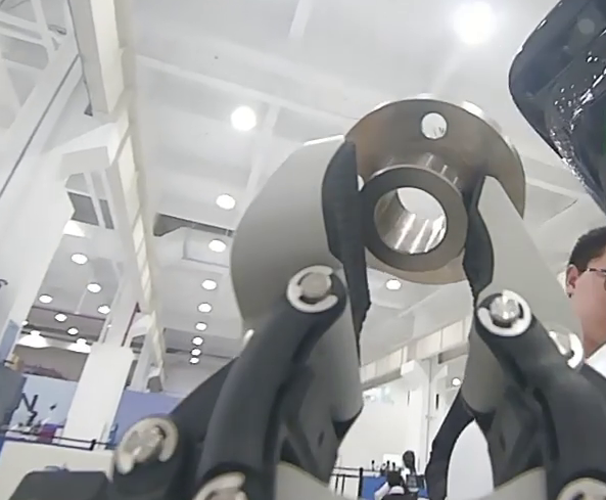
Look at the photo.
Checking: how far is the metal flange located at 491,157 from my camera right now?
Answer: 124 millimeters
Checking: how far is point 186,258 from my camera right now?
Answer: 9568 millimeters
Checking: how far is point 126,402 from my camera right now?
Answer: 9095 millimeters
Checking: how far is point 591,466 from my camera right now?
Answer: 62 millimeters
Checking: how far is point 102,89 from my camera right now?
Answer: 6191 millimeters
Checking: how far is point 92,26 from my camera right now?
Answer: 5282 millimeters
